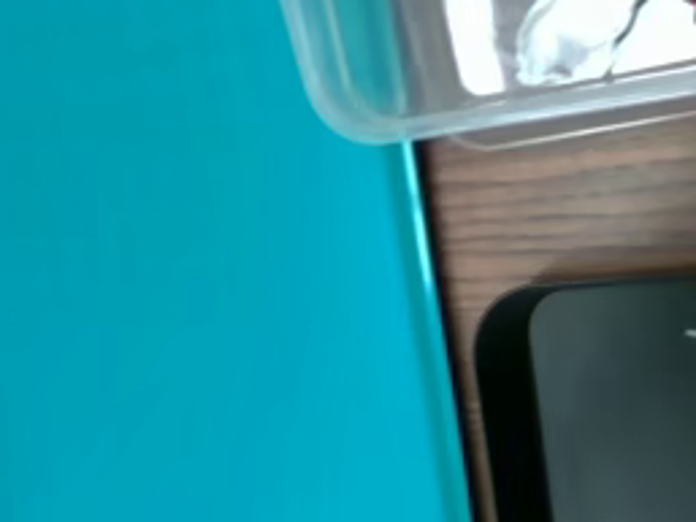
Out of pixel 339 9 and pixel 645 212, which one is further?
pixel 645 212

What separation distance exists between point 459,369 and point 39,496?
21.5 centimetres

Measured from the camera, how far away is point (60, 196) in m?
0.402

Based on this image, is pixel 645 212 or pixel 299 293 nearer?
pixel 645 212

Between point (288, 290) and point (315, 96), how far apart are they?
0.143m

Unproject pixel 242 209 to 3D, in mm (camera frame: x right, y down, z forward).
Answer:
(-40, -20, 367)

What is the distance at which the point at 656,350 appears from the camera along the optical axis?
0.305m

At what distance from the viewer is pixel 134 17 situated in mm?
374

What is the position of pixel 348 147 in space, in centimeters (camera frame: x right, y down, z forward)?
(0.2, -4.3, 34.4)

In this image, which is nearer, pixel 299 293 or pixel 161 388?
pixel 299 293

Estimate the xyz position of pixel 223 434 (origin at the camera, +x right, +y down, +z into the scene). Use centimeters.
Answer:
(-5.0, 7.4, 38.7)

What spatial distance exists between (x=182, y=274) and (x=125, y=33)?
0.099 metres

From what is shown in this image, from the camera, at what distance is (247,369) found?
14.83 inches

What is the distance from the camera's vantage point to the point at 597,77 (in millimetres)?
287

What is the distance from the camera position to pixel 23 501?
43.6cm

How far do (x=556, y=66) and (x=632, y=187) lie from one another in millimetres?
57

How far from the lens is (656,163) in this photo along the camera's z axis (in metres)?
0.299

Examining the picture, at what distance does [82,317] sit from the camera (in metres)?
0.407

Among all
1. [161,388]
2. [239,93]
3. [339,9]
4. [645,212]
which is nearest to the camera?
[339,9]

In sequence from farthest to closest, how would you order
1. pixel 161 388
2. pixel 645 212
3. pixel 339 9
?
pixel 161 388
pixel 645 212
pixel 339 9

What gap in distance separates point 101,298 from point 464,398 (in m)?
0.165

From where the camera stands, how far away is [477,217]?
1.080 ft

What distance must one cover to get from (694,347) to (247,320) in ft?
0.588
